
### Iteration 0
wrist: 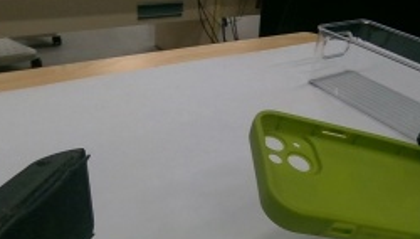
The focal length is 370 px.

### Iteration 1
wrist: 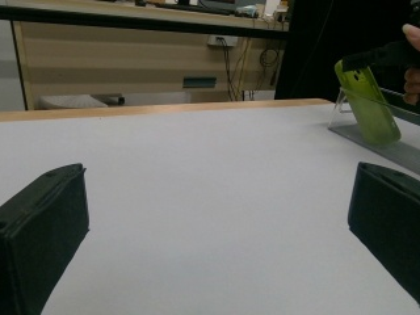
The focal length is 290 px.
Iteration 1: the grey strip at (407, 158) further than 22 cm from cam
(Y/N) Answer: Y.
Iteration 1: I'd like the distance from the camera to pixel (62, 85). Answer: 132.8 cm.
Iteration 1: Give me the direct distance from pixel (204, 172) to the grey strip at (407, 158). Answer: 29.2 cm.
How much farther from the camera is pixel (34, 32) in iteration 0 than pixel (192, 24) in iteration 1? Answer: 21.8 cm.
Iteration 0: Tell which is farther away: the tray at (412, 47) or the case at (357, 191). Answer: The tray.
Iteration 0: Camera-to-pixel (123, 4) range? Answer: 150.0 cm.
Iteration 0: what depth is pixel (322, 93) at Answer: 44.8 cm.
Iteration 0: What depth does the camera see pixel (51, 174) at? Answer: 7.7 cm.
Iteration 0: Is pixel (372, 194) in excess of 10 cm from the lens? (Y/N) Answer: Y.
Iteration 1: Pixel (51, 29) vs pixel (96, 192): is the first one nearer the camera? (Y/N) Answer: N.
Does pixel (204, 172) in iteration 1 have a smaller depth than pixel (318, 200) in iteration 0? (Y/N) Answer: N.
